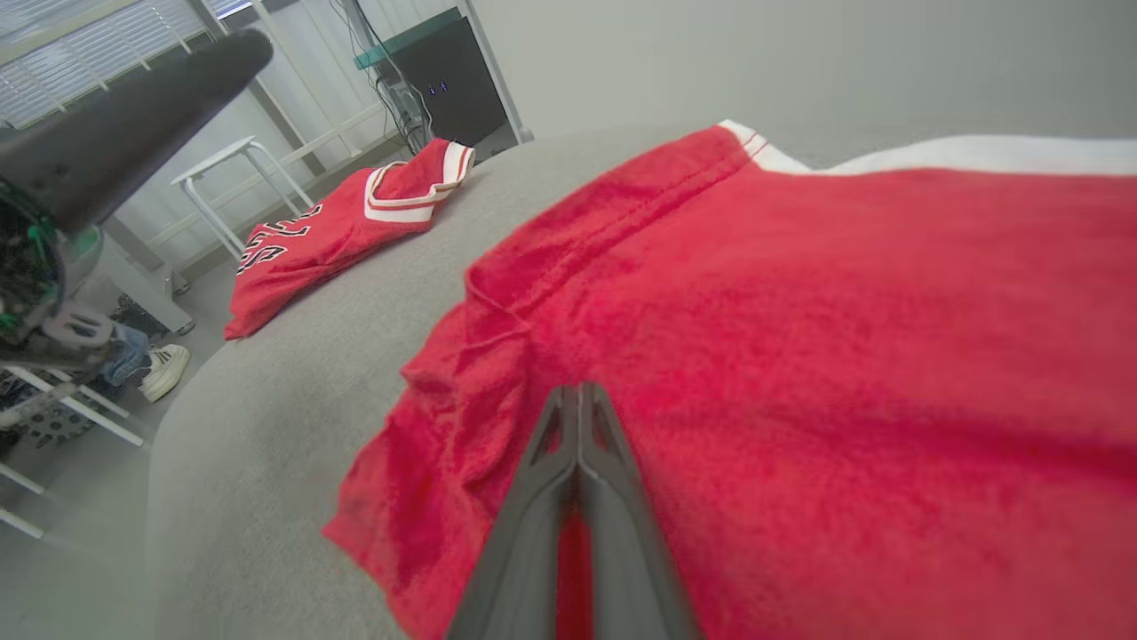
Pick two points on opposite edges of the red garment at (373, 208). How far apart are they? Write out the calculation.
Actual size ≈ 24.3 cm
Edge pixels: (234, 292), (472, 150)
Size in the image = √((472 - 234)² + (292 - 150)²) = 277 px
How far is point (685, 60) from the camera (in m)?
0.65
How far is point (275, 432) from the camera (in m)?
0.23
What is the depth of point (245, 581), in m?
0.17
